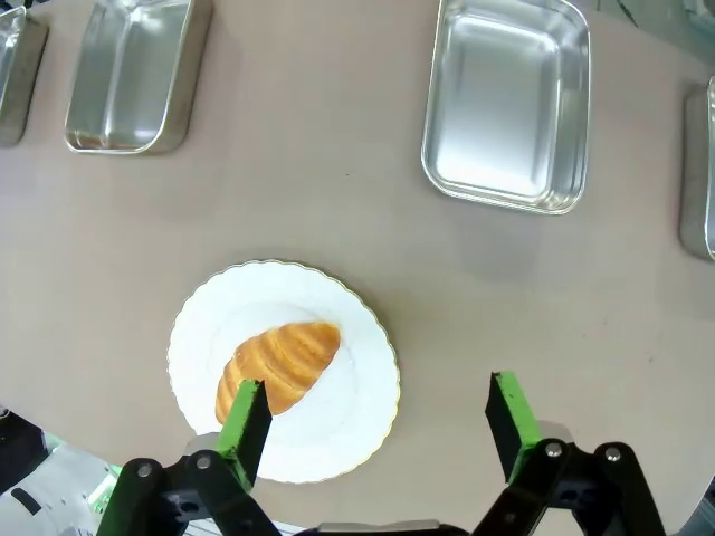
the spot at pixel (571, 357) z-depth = 34 centimeters
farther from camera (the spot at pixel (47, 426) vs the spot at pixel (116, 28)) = the spot at pixel (47, 426)
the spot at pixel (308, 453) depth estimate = 36 centimeters
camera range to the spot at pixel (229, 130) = 34 centimeters
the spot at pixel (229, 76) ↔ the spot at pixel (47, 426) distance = 52 centimeters
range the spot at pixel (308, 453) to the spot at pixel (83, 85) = 43 centimeters
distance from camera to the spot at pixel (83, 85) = 30 centimeters
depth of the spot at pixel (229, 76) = 33 centimeters
